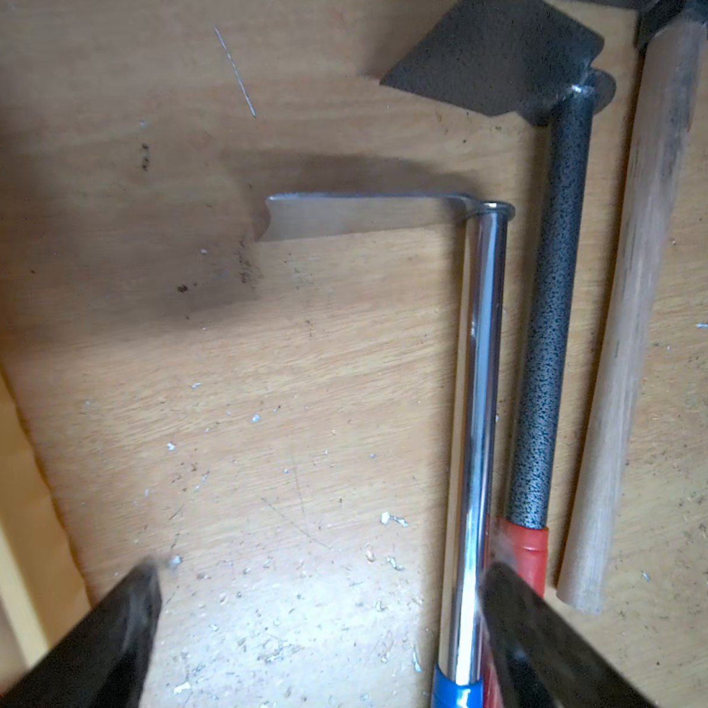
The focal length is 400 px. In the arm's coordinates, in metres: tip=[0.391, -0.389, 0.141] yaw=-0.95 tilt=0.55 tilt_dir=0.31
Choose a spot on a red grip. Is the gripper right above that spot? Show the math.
Red grip: at (528, 554)
Where the gripper would land: (269, 470)
Gap right in the image: about 0.137 m
Gap up in the image: about -0.043 m
Image right, in the arm's axes = (cos(yaw), sin(yaw)) = (cos(-0.95), sin(-0.95)) = (0.582, -0.813)
Image up, in the arm's axes = (-sin(yaw), cos(yaw)) = (0.813, 0.582)
Move = gap right * image right + gap up * image up = 0.137 * (0.582, -0.813) + (-0.043) * (0.813, 0.582) = (0.045, -0.136) m
New position = tip + move = (0.391, -0.389) + (0.045, -0.136) = (0.436, -0.525) m
Distance to move = sqrt(0.045^2 + (-0.136)^2) = 0.143 m
Lined up (within 0.02 m)? 0.143 >= 0.02, so no
